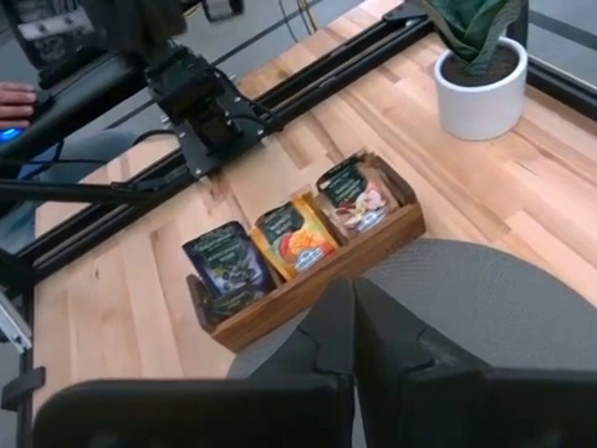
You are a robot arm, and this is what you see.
- What's the distance from my viewpoint to the white pot near column 480, row 91?
- About 41.5 cm.
- What's the distance from my viewpoint to point column 362, row 326?
- About 8.2 cm.
- Identify the one closer to the camera: point column 271, row 327 or point column 64, row 224.
- Point column 271, row 327.
- Can you see whether point column 448, row 345 or point column 166, row 364 is farther from the camera?
- Point column 166, row 364.
- Tell me: point column 228, row 258 or point column 333, row 82, which is nearer the camera?
- Point column 228, row 258.
- Find the real distance, not the image one, between the white pot near column 480, row 91 and point column 64, row 224.
- About 62.7 cm.
